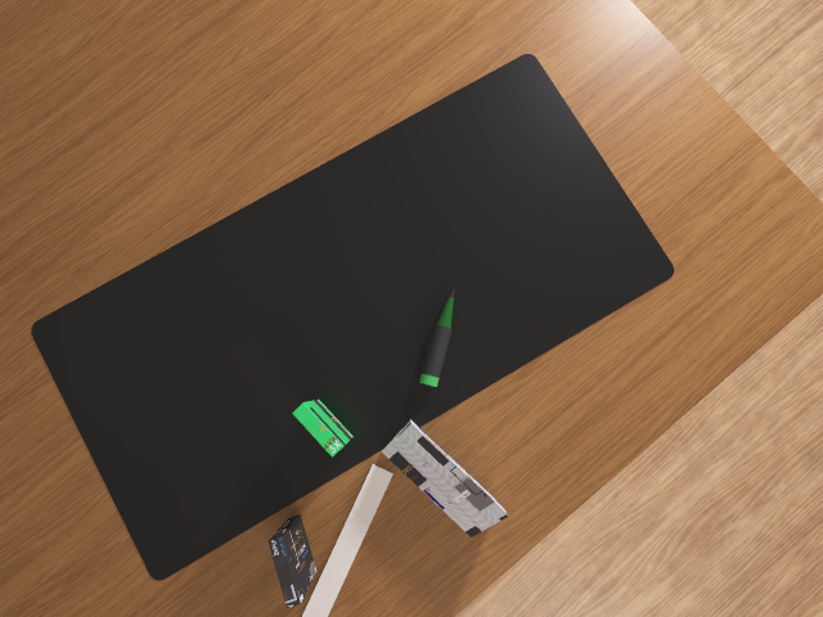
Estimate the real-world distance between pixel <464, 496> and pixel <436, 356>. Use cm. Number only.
13.8
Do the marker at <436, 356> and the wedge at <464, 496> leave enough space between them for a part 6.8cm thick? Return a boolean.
False
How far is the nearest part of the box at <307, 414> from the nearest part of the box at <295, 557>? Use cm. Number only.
8.0
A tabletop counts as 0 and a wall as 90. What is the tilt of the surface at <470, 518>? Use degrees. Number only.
48
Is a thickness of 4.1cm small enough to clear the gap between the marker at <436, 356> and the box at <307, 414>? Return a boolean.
True
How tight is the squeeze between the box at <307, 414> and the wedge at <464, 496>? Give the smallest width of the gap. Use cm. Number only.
3.2
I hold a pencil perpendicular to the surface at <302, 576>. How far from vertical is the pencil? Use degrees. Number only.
90
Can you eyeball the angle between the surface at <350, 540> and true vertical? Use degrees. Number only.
90
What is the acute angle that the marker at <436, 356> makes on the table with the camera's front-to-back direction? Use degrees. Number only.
13
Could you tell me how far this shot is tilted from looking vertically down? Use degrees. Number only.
8
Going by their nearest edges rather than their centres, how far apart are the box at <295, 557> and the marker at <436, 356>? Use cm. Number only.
17.9
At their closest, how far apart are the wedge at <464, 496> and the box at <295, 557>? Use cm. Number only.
10.2
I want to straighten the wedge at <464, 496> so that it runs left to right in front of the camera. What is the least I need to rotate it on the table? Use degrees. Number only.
43
